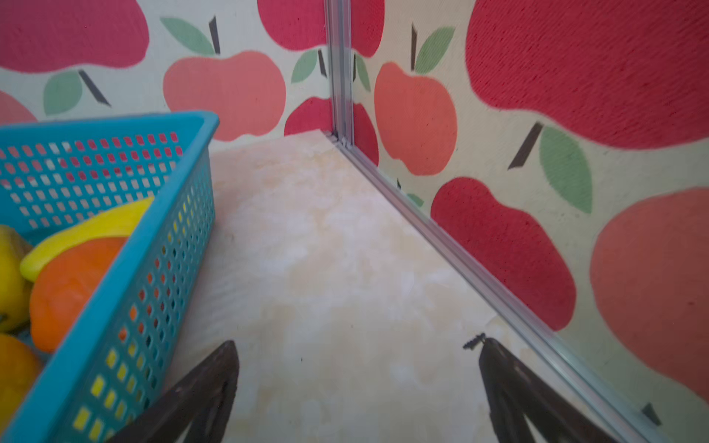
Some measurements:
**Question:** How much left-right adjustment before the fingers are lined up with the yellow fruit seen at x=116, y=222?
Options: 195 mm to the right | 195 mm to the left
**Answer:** 195 mm to the left

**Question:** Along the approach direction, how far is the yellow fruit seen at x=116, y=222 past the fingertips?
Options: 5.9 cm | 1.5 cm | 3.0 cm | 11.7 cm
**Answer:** 11.7 cm

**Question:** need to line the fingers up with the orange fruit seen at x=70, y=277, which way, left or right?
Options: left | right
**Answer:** left

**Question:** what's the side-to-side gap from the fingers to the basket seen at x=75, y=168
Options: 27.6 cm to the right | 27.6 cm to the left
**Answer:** 27.6 cm to the left

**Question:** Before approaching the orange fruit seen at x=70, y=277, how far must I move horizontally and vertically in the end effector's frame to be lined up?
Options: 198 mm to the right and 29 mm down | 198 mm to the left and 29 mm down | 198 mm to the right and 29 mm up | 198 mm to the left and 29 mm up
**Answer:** 198 mm to the left and 29 mm down

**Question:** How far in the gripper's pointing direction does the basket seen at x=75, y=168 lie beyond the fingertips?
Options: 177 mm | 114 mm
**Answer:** 177 mm

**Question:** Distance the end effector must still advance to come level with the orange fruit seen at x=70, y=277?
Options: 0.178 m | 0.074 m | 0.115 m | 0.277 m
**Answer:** 0.074 m

